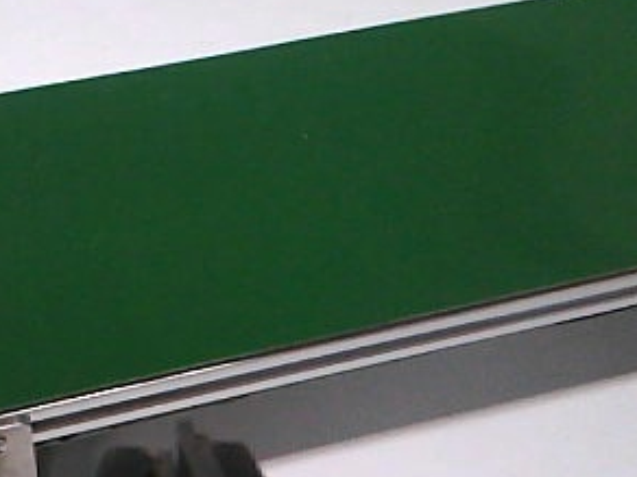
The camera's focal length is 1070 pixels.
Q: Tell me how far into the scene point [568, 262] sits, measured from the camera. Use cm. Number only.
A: 39.2
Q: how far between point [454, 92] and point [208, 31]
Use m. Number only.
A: 0.170
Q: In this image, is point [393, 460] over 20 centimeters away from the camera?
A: yes
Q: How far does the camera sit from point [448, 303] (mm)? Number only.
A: 374
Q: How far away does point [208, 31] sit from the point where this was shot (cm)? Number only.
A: 56.3
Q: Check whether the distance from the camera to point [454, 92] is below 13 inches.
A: no
